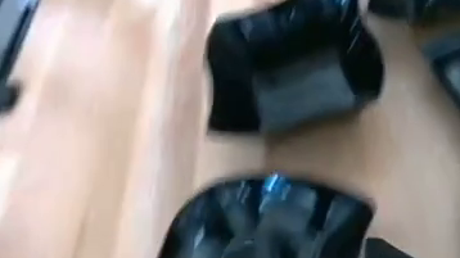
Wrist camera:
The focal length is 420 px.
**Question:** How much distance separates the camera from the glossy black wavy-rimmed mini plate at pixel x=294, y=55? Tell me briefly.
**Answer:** The glossy black wavy-rimmed mini plate at pixel x=294, y=55 sits 224 mm from the camera.

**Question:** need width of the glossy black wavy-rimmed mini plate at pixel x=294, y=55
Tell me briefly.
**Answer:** The glossy black wavy-rimmed mini plate at pixel x=294, y=55 is roughly 87 mm across.

